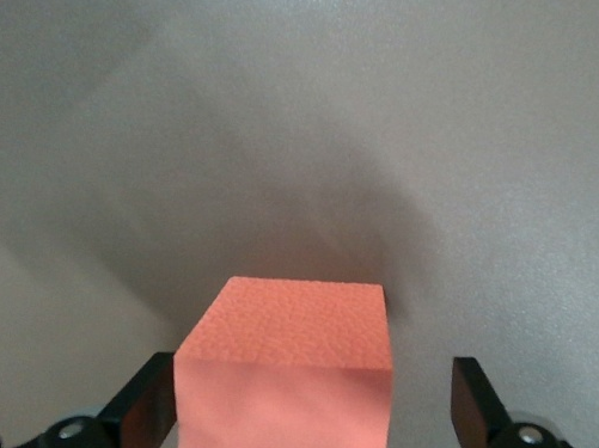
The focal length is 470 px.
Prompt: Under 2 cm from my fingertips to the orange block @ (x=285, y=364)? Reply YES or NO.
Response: NO

